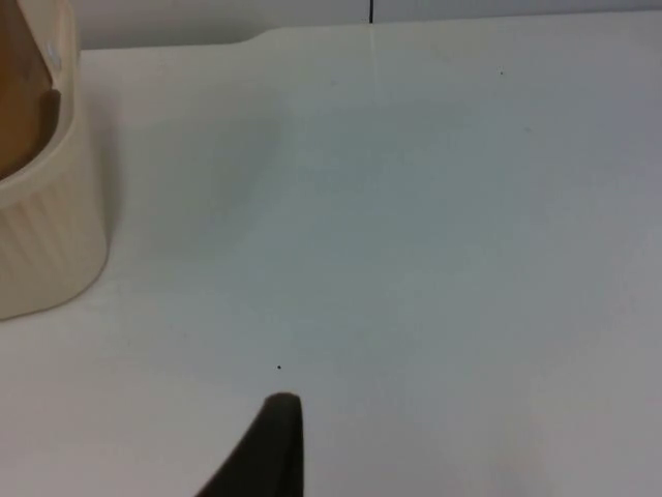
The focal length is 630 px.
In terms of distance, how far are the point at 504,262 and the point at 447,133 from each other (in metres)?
0.164

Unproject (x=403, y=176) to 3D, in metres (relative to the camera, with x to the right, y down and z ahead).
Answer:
(0.066, -0.080, 0.561)

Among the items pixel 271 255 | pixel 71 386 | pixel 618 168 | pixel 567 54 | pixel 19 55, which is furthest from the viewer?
pixel 567 54

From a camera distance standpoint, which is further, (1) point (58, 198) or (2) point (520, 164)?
(2) point (520, 164)

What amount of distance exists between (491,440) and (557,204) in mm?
229

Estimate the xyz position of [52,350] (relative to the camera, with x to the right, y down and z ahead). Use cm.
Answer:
(-19.7, 6.0, 45.0)

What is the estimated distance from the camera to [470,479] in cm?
38.5

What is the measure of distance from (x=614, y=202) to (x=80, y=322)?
0.439m

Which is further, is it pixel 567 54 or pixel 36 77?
pixel 567 54

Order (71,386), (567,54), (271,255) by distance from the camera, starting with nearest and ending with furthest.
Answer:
(71,386) → (271,255) → (567,54)

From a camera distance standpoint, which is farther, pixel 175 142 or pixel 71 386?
pixel 175 142

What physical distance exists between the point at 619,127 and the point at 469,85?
14.9 cm

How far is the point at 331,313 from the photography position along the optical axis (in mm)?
467

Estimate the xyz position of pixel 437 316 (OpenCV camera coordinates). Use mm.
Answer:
(79, 37, 463)

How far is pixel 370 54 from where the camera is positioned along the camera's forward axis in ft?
2.263

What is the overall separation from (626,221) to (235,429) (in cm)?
35.4

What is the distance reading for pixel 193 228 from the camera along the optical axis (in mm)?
525

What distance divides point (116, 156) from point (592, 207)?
0.423 m

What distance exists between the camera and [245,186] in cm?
55.8

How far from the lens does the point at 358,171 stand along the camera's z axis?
1.862ft

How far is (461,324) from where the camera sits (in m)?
0.458

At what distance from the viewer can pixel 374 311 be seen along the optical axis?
46.7 centimetres

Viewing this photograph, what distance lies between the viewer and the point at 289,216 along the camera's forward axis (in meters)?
0.532
